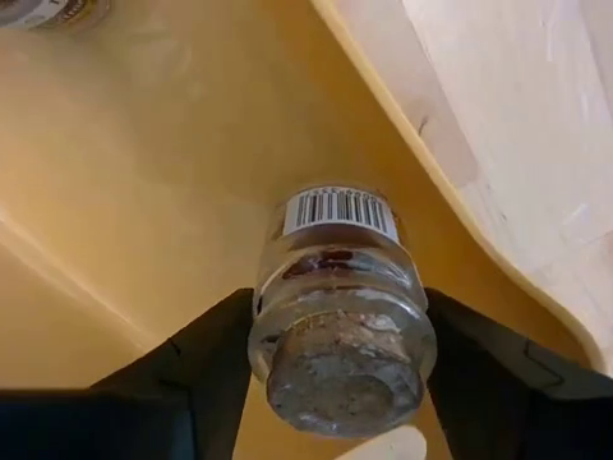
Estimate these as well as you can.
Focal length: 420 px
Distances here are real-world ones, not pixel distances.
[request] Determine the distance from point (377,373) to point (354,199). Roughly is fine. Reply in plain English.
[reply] Best guess: 4 cm.
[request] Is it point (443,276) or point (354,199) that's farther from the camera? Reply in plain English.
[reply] point (443,276)
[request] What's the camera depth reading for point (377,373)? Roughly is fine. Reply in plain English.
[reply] It's about 8 cm away.
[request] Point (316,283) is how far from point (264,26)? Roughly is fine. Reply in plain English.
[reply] approx 8 cm
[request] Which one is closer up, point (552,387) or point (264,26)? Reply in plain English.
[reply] Closer: point (552,387)
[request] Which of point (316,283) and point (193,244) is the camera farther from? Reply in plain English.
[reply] Point (193,244) sits farther back.
